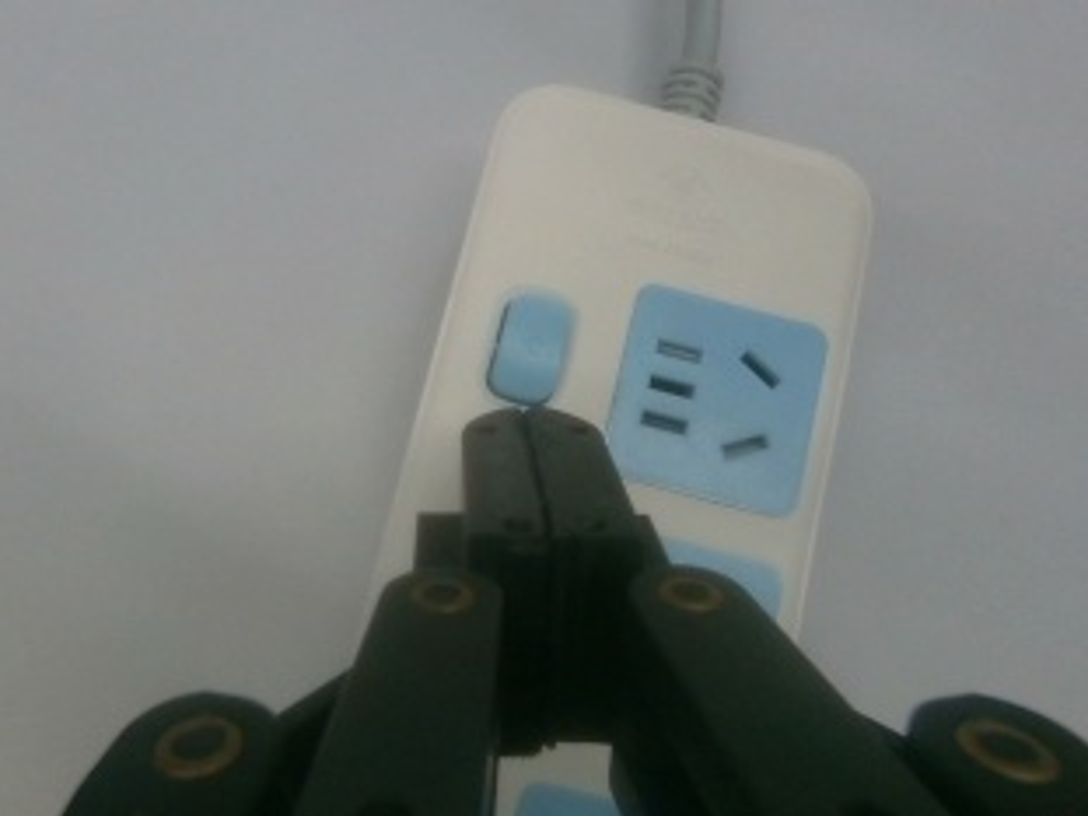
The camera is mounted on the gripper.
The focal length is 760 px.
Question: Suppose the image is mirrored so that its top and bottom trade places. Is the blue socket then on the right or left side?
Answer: Right.

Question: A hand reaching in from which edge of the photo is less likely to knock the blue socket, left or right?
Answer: Left.

